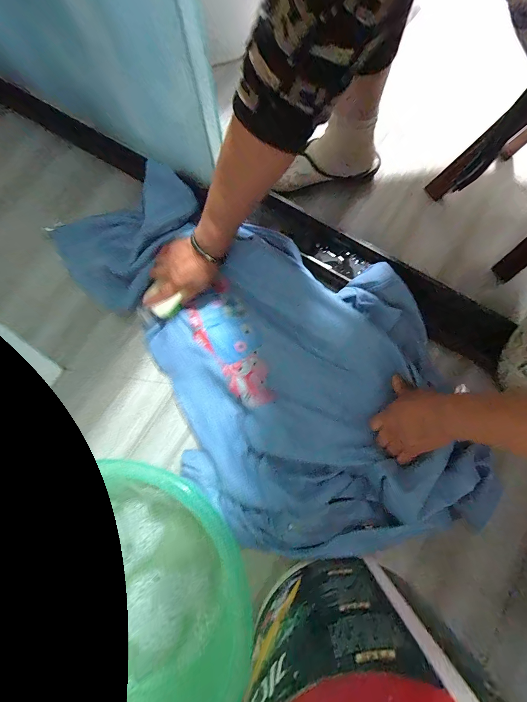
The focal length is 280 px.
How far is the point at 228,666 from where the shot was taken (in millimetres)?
339

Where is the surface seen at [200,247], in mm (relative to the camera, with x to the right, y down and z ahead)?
(-94, -154, 419)

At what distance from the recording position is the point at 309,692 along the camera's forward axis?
0.720 feet

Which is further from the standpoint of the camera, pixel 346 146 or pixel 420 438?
pixel 346 146

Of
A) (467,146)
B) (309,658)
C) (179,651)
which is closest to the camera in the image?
(309,658)

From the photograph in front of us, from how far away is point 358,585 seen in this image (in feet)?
1.071

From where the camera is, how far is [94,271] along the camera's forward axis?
49.5cm

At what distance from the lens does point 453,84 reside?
15.30 inches

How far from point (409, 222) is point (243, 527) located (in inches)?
24.08

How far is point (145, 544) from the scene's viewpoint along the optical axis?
0.398m

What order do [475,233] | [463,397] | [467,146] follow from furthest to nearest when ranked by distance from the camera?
[475,233] > [467,146] > [463,397]

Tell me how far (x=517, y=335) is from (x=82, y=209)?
2.450 feet

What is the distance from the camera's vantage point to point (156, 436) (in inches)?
18.08

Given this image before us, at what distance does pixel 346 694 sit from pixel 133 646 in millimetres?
315

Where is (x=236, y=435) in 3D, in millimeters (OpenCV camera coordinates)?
(-44, 136, 452)

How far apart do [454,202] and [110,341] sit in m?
0.707

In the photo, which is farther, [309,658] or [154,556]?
[154,556]

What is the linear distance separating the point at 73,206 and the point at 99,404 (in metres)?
0.353

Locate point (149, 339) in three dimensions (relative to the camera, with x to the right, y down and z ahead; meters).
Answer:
(-0.199, -0.020, 0.488)

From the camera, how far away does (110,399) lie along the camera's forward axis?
0.472 metres

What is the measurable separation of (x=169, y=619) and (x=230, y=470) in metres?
0.199

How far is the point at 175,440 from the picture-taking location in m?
0.458

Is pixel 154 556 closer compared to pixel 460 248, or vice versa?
pixel 154 556
